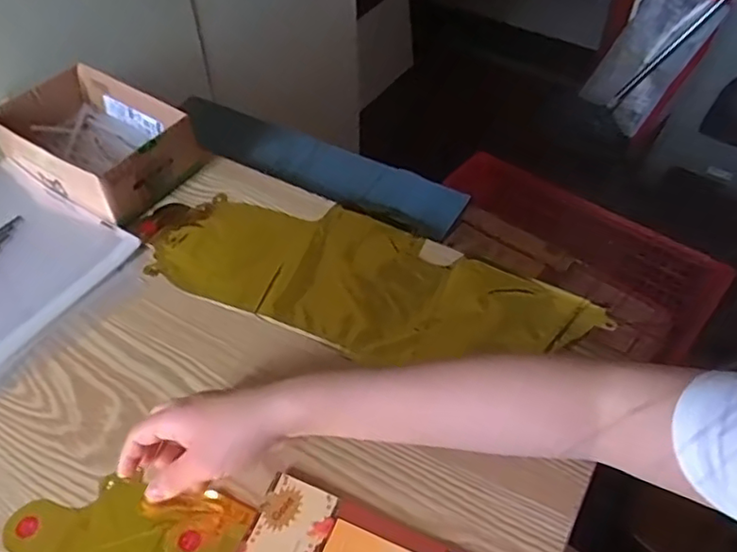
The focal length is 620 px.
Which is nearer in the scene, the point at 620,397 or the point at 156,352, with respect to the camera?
the point at 620,397

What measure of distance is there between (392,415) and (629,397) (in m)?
0.149

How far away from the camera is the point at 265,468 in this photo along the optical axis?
0.472 meters

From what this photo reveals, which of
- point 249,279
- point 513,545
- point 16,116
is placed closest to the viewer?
point 513,545

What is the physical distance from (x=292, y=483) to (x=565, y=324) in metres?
0.279

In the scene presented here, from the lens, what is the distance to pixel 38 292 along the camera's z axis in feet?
1.947

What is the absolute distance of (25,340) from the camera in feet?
1.840

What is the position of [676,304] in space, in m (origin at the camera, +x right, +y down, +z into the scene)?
(0.527, 0.049, 1.070)

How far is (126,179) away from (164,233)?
0.063 metres

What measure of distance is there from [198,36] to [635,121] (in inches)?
66.33

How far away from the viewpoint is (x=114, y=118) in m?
0.723

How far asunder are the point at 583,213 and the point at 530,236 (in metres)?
0.111

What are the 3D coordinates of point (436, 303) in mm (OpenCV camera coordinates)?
(62, 25, 568)

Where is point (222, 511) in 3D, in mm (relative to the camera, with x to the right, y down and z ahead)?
(-106, 171, 448)

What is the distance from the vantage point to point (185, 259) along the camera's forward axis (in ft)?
2.000

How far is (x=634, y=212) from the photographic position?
7.138 ft

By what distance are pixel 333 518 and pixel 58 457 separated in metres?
0.221

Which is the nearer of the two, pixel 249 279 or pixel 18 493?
pixel 18 493

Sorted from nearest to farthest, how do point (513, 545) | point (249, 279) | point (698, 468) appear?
point (698, 468), point (513, 545), point (249, 279)

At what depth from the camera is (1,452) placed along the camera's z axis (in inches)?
18.93

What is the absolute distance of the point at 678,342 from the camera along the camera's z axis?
3.486 feet

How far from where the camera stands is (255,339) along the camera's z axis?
0.550 meters

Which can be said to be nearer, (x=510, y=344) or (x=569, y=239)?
(x=510, y=344)
